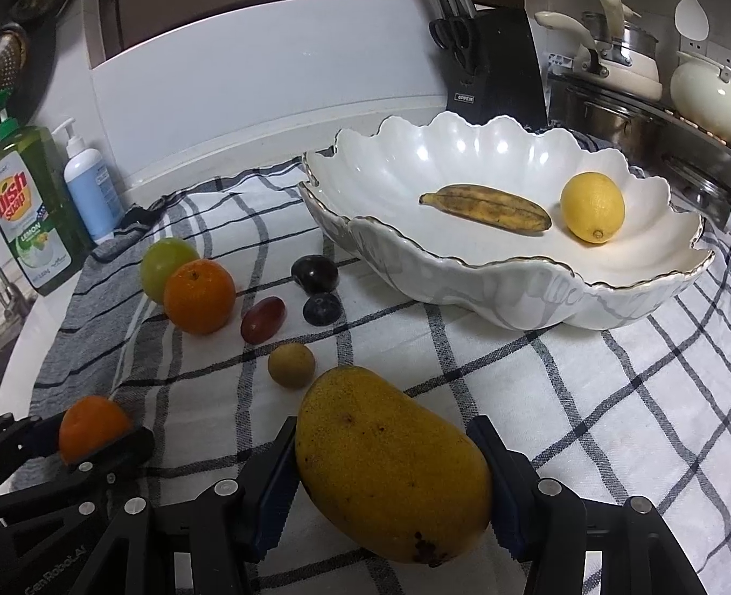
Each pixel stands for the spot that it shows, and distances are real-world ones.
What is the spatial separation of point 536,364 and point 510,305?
5.2 centimetres

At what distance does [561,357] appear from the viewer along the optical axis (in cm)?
15.4

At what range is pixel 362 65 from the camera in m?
0.41

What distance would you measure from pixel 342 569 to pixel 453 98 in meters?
0.55

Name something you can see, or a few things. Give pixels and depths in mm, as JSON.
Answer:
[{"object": "yellow speckled mango", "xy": [389, 474], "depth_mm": 77}, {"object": "scalloped white ceramic bowl", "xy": [489, 288], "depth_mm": 118}, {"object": "browned banana", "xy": [484, 207], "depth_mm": 228}, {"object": "yellow lemon", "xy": [591, 207], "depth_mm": 192}]

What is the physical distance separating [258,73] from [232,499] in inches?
19.14

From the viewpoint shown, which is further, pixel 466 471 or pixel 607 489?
pixel 607 489

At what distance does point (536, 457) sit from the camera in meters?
0.12

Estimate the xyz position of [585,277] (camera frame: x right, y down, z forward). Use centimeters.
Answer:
(14.7, -1.7, 18.9)

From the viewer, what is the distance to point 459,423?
135 millimetres

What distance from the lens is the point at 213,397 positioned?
15.8 cm

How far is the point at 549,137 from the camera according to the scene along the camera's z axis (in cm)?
27.4

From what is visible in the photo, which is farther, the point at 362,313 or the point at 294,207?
the point at 294,207

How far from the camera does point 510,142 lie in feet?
0.96

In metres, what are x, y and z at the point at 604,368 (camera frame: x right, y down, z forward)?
(0.130, 0.035, 0.144)

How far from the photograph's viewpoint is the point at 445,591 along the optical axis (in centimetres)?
8.2

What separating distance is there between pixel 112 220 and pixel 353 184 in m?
0.34

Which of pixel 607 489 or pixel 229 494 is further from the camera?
pixel 607 489
